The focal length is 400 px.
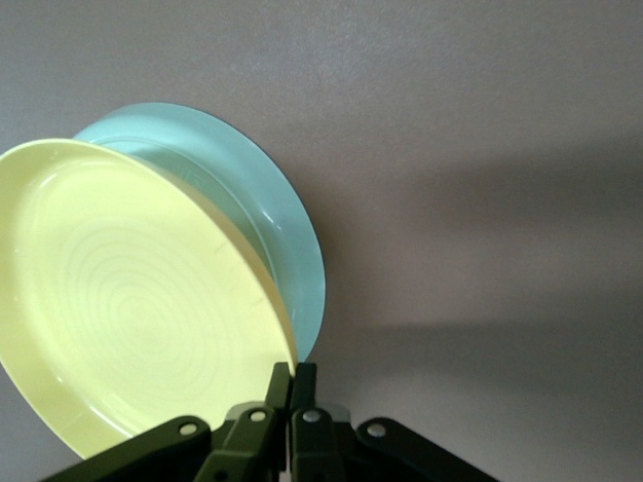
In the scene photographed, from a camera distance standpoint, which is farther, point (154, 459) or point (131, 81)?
point (131, 81)

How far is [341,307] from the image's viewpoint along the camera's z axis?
0.679 feet

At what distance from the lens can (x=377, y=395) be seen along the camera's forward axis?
21.6 centimetres

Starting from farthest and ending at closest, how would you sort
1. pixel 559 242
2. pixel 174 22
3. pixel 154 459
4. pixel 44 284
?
pixel 44 284, pixel 174 22, pixel 559 242, pixel 154 459

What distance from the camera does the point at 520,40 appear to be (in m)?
0.148

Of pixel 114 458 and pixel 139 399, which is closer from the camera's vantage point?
pixel 114 458

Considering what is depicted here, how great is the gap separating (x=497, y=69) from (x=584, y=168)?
0.051 metres

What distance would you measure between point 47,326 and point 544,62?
27.1cm

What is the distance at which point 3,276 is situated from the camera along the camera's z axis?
0.679ft

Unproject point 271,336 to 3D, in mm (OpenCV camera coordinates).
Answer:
(-21, 41, 169)

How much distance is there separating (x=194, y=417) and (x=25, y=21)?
9.26 inches

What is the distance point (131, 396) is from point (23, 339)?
66 mm

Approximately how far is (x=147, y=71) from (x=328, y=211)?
0.117 metres

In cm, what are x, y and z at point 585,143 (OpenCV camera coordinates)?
(10.1, -3.7, 15.0)

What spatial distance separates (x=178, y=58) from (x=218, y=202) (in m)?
0.076

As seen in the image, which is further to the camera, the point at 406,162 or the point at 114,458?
the point at 406,162

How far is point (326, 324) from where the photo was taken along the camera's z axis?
0.213 meters

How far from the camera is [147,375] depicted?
20.9 cm

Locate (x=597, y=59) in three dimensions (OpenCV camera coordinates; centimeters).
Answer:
(9.9, -6.6, 14.2)

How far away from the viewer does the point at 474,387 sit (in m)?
0.196

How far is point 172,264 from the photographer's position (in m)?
0.176

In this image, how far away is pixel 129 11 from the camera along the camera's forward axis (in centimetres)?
19.6

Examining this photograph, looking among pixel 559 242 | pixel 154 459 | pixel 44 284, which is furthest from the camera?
pixel 44 284
